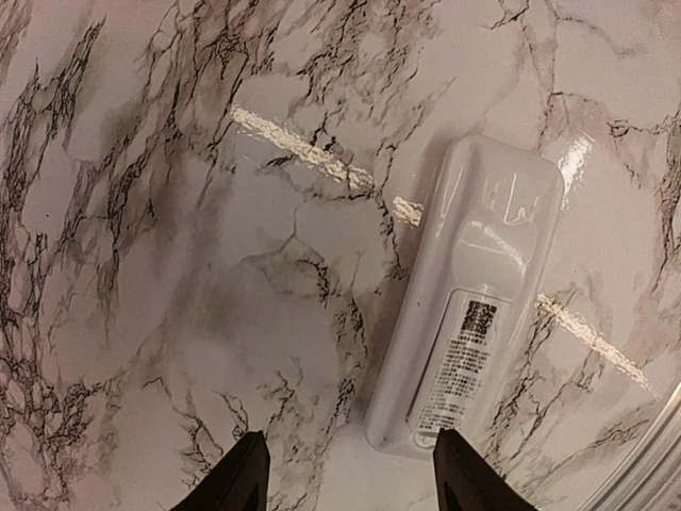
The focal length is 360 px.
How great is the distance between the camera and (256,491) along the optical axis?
0.08m

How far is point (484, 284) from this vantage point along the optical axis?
11.7 cm

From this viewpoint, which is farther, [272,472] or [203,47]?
[272,472]

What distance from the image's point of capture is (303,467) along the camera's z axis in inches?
6.26

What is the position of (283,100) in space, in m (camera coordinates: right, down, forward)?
(-0.026, -0.065, 0.133)

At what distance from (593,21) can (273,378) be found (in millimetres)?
226

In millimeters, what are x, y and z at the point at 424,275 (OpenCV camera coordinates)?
(27, 4, 123)

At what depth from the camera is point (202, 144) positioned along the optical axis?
0.14 meters

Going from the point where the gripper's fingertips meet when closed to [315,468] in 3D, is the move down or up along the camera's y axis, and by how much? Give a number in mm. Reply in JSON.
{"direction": "down", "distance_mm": 49}

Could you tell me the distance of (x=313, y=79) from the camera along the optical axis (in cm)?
13.1

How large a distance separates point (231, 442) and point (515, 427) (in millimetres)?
141

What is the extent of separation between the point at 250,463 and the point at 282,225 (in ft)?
0.30

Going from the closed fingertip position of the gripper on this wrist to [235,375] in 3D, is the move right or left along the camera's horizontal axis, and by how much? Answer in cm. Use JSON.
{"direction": "left", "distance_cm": 5.2}

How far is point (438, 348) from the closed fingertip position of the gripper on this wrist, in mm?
48

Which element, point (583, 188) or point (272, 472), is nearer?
point (583, 188)

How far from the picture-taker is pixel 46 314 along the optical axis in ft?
0.52

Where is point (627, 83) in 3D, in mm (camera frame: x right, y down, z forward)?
(133, -85, 119)

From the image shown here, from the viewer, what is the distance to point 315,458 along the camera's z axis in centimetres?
15.8

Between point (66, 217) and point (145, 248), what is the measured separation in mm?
58

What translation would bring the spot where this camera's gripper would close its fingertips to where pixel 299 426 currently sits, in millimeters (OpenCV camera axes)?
(-23, 23, 62)

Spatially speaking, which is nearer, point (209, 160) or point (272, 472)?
point (209, 160)

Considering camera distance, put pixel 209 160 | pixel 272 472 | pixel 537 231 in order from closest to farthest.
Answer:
1. pixel 537 231
2. pixel 209 160
3. pixel 272 472

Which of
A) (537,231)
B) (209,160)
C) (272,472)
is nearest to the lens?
(537,231)

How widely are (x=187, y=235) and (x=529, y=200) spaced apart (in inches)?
5.36

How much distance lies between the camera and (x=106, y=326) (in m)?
0.15

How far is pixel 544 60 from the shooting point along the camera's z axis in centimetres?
12.2

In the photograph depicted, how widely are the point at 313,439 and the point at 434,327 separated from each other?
0.08 m
